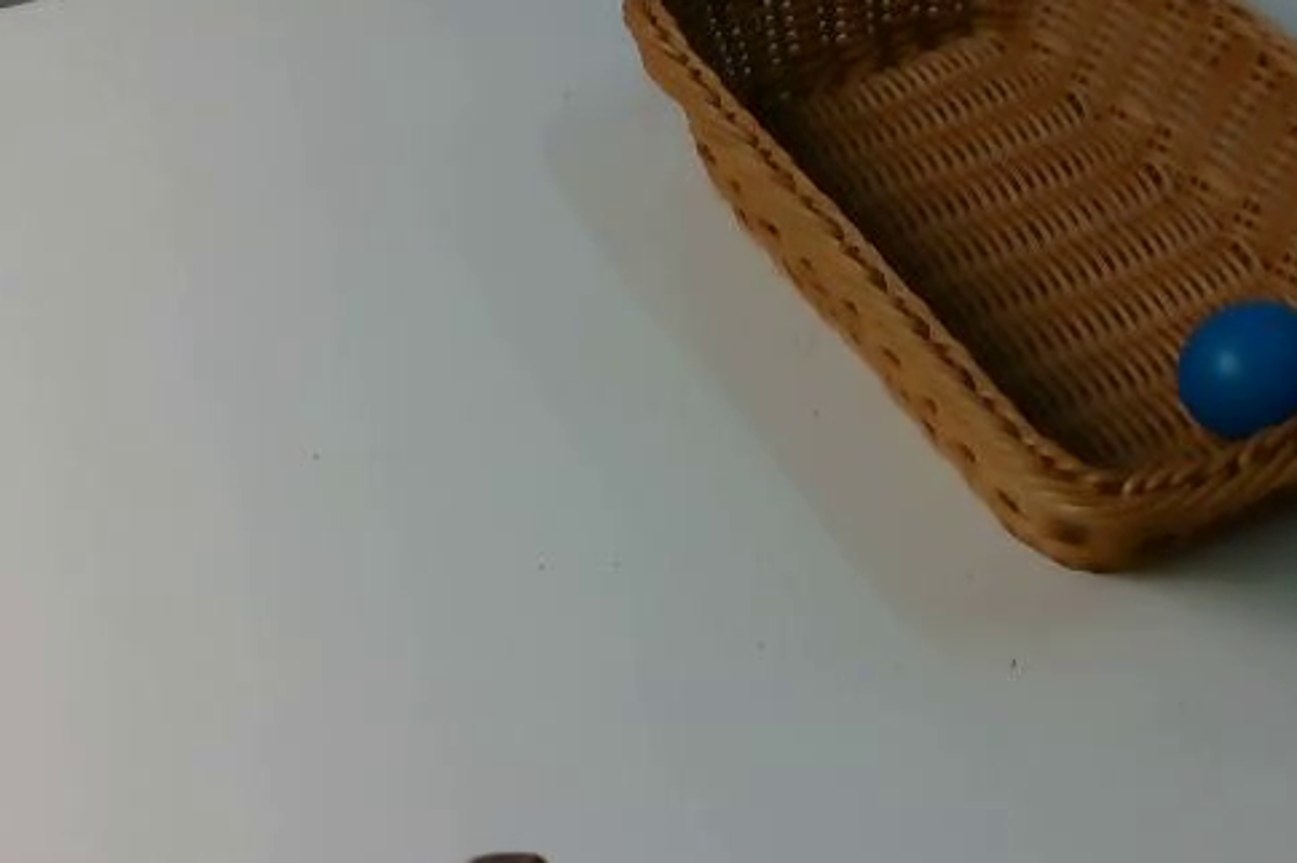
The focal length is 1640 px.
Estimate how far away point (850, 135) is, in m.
0.608
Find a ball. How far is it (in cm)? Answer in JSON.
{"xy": [1252, 365], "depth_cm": 47.6}
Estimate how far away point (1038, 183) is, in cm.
58.6
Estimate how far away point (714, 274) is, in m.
0.576
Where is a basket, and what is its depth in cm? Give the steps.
Pixel: (1054, 170)
Endpoints: (862, 357), (1255, 13)
Size in the image = √((1255 - 862)² + (357 - 13)²) = 522 px
Physical size ≈ 18.0 cm
Depth = focal length × physical size / size in the image = 1640 × 18.0 / 522 = 56.6 cm
